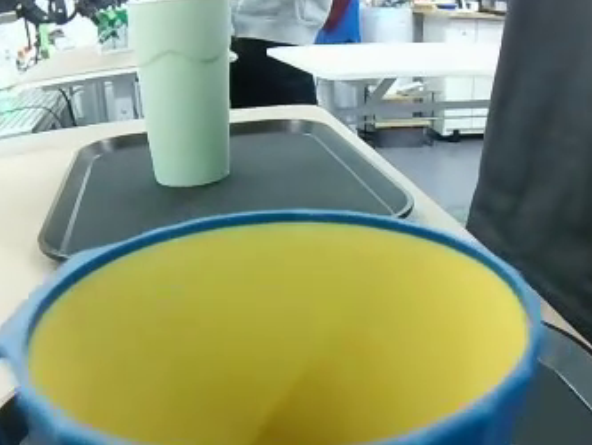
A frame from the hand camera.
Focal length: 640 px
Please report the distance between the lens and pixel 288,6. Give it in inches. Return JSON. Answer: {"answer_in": 75}
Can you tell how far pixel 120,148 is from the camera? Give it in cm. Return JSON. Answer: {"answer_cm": 68}
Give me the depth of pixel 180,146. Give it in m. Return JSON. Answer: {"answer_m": 0.53}
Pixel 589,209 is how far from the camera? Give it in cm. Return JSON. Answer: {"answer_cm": 33}
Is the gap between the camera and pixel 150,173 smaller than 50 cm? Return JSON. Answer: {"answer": false}
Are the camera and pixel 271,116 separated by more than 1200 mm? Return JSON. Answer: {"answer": false}
